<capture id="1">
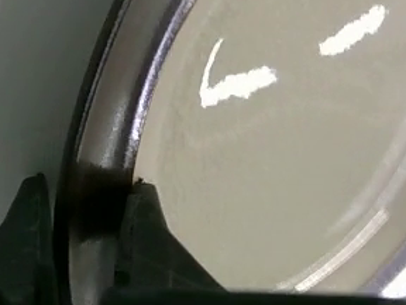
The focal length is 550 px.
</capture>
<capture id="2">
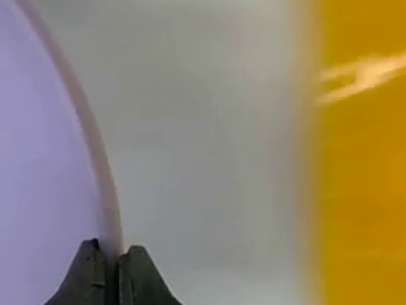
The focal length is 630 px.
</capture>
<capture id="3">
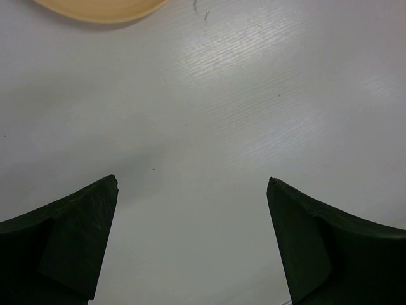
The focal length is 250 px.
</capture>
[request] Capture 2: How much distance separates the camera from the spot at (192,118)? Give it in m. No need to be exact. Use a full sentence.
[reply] The spot at (192,118) appears at a camera distance of 0.33 m.
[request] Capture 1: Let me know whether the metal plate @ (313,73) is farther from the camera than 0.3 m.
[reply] No.
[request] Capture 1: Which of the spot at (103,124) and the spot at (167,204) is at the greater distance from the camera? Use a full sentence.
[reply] Between the spot at (103,124) and the spot at (167,204), the one lying at greater depth is the spot at (167,204).
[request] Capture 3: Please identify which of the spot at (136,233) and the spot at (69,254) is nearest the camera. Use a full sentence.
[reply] Depth-wise, of the spot at (136,233) and the spot at (69,254), the nearer is the spot at (69,254).
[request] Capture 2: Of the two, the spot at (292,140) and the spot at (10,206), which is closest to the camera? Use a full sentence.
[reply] Comparing the spot at (292,140) with the spot at (10,206), the nearer to the camera is the spot at (10,206).
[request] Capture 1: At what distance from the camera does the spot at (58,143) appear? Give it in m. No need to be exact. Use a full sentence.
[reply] The estimated depth of the spot at (58,143) from the camera is 0.14 m.
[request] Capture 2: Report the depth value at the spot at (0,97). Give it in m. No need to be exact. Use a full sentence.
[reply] The spot at (0,97) lies at roughly 0.16 m from the camera.
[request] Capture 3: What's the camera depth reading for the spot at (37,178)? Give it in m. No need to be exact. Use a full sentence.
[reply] The spot at (37,178) is at a depth of 0.27 m.
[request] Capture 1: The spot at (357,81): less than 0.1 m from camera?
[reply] No.
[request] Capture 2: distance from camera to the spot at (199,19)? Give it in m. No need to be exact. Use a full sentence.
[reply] Relative to the camera, the spot at (199,19) sits at a depth of 0.32 m.
